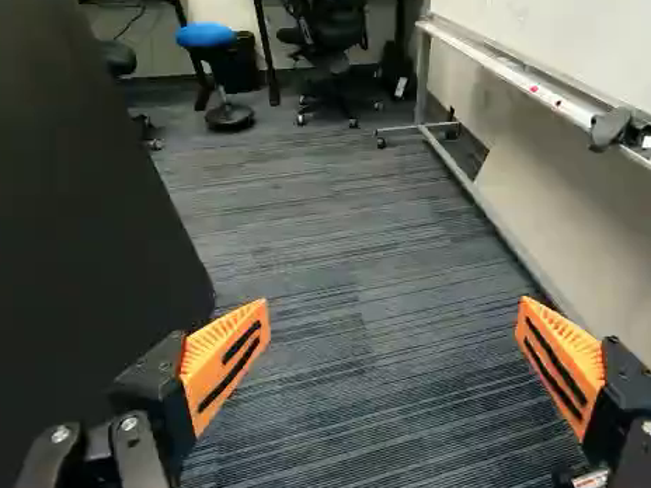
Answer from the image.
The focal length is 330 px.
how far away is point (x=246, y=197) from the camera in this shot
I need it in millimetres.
Seen from the camera, point (x=246, y=197) lies at a depth of 1787 millimetres.
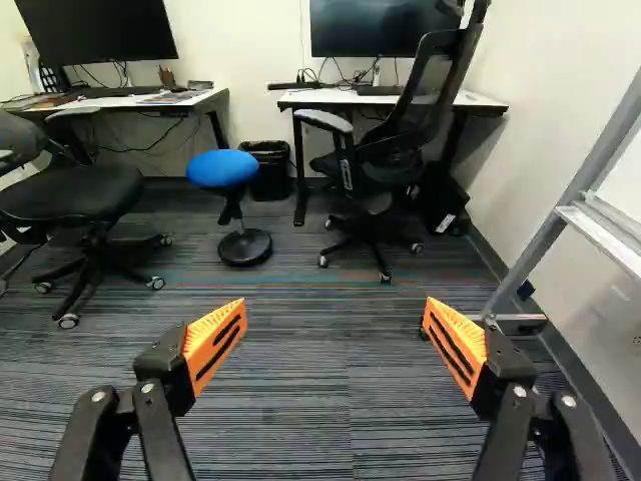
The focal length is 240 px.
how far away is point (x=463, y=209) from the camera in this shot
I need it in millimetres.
Seen from the camera, point (x=463, y=209) lies at a depth of 1654 millimetres.
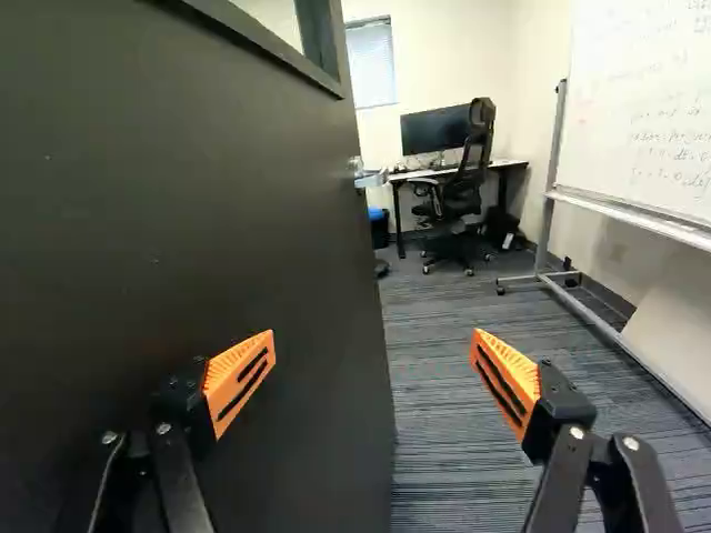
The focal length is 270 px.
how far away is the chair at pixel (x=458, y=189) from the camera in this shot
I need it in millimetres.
Seen from the camera, the chair at pixel (x=458, y=189) lies at a depth of 2009 millimetres.
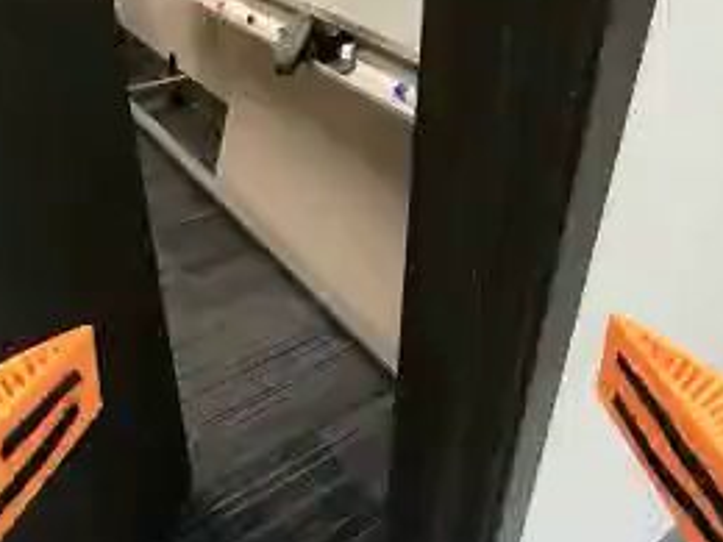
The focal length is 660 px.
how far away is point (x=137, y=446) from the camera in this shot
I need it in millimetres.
Seen from the camera, point (x=137, y=446) lies at a depth of 941 millimetres.
